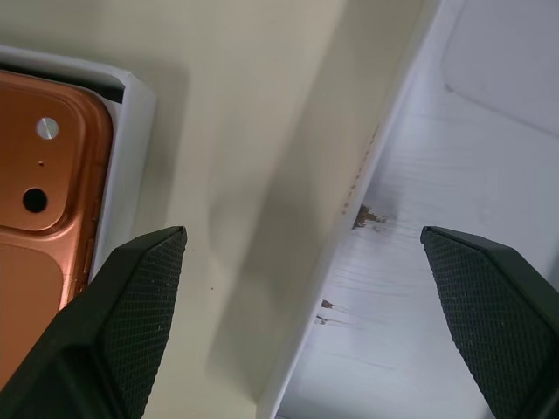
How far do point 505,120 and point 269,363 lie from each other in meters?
0.123

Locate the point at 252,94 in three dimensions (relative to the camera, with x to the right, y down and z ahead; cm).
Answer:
(-0.8, -4.1, 12.4)

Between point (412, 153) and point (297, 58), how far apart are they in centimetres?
5.3

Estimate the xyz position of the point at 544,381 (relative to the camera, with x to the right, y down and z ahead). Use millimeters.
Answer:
(48, 30, 60)

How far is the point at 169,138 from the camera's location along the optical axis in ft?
0.405

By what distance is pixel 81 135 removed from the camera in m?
0.095

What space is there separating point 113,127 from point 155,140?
23mm

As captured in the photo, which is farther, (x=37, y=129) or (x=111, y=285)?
(x=37, y=129)

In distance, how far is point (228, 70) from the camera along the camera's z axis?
123mm

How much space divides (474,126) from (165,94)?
110 millimetres

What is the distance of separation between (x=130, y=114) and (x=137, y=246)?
4.8 centimetres

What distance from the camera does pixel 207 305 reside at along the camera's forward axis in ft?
0.423

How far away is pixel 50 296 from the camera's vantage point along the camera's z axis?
0.101 metres

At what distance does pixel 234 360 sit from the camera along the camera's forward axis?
0.427 ft

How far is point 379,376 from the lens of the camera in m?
0.129

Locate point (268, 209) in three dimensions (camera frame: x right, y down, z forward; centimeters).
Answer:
(-0.2, 0.0, 12.7)

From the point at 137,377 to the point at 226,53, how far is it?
0.105 meters

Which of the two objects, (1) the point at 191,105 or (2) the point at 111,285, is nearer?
(2) the point at 111,285

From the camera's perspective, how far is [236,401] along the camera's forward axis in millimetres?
131

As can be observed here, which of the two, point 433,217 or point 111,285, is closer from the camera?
point 111,285

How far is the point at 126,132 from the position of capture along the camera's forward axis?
103 millimetres
